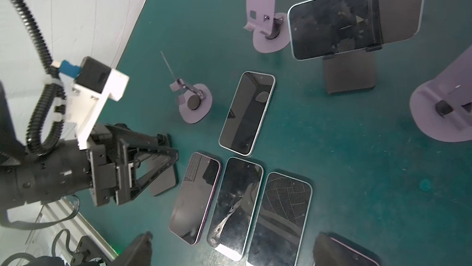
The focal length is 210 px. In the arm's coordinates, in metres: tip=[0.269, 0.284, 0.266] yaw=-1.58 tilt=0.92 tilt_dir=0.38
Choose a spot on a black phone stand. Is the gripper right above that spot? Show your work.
Black phone stand: pixel (350, 76)
Spot straight below the gripper: (303, 220)
Offset right in the picture ≈ 0.095 m
Offset up in the picture ≈ 0.196 m
Picture right, in the arm's axes = (cos(yaw), sin(yaw)) = (cos(-1.58), sin(-1.58)) = (-0.009, -1.000)
Picture up, in the arm's axes = (-sin(yaw), cos(yaw)) = (1.000, -0.009)
Move = offset right * picture right + offset up * picture up = 0.095 * (-0.009, -1.000) + 0.196 * (1.000, -0.009) = (0.195, -0.097) m
New position = tip + move = (0.269, 0.284) + (0.195, -0.097) = (0.464, 0.187) m
Length of the move = sqrt(0.195^2 + (-0.097)^2) = 0.218 m
Lined up (within 0.02 m)? 0.218 >= 0.02, so no
